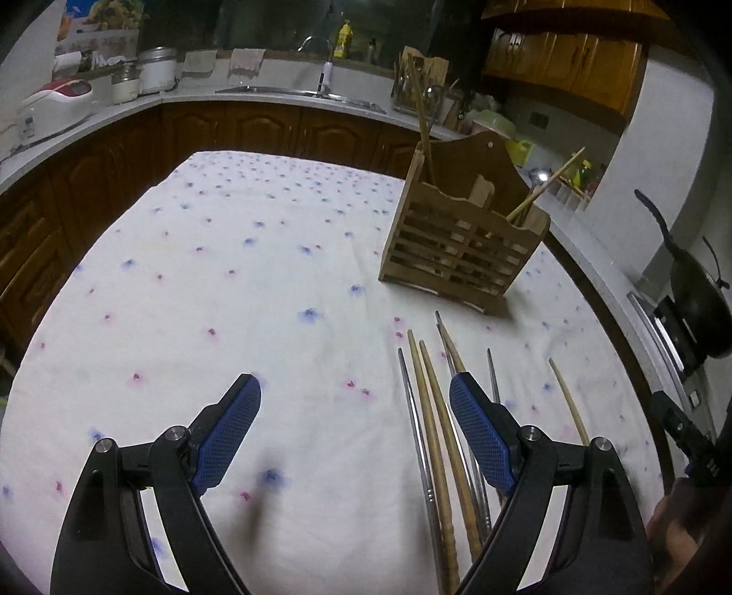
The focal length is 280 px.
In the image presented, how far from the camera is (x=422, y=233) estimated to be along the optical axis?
0.839ft

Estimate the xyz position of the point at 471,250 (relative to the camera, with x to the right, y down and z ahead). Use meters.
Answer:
(0.117, -0.050, 0.256)

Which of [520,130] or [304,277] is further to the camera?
[520,130]

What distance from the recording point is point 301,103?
0.96 m

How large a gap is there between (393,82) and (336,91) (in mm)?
340

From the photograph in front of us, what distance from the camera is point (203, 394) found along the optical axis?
0.17 metres

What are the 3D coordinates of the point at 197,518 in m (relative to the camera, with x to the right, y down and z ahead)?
(-0.034, 0.048, 0.041)

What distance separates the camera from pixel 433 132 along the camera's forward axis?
107.8cm

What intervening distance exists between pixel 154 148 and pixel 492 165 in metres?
1.42

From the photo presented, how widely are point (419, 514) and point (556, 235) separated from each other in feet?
2.20

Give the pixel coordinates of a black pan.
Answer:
(696, 293)

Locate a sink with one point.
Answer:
[298, 92]

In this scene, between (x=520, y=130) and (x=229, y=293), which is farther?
(x=520, y=130)

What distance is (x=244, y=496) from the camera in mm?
130

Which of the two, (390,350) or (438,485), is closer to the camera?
(438,485)

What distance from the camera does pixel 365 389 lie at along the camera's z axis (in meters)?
0.20

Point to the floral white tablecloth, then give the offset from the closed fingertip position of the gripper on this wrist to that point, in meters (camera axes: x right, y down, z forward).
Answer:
[229,284], offset (-0.112, -0.050, 0.112)

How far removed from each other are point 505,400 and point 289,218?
320 millimetres

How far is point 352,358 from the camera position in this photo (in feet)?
0.73

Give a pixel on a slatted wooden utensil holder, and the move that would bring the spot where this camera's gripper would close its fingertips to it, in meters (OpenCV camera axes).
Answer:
[462,243], offset (0.106, -0.090, 0.122)

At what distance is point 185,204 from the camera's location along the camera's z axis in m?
0.32
